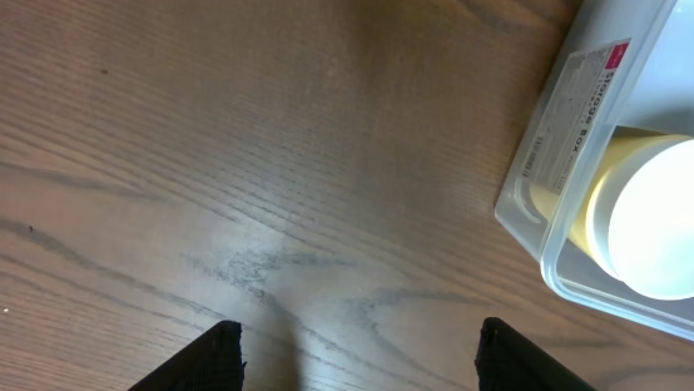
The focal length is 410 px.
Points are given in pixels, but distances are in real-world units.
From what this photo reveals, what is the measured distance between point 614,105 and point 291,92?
18.0cm

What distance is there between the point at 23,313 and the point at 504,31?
15.30 inches

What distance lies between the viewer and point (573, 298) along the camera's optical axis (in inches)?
7.85

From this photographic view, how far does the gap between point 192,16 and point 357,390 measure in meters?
0.293

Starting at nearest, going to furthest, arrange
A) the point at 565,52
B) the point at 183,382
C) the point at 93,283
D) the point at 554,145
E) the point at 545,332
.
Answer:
the point at 183,382 < the point at 554,145 < the point at 565,52 < the point at 93,283 < the point at 545,332

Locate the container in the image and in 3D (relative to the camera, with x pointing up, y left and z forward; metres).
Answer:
(574, 108), at (0.047, -0.123, 0.217)

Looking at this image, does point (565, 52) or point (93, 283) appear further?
point (93, 283)

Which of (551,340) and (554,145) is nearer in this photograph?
(554,145)

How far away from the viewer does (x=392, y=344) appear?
31.2 centimetres

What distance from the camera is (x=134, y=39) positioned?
0.832ft

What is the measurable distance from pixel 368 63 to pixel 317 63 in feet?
0.109

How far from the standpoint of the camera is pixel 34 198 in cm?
27.4

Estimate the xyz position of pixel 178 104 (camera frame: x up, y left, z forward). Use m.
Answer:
(0.059, 0.109, 0.264)

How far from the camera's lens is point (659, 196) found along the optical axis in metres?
0.183

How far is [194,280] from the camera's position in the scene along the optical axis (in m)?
0.293

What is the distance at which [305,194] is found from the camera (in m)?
0.282

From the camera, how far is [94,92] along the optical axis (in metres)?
0.260

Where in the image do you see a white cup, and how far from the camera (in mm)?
(682, 214), 185 mm

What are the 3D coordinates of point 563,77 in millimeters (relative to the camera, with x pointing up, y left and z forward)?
(73, -133, 247)
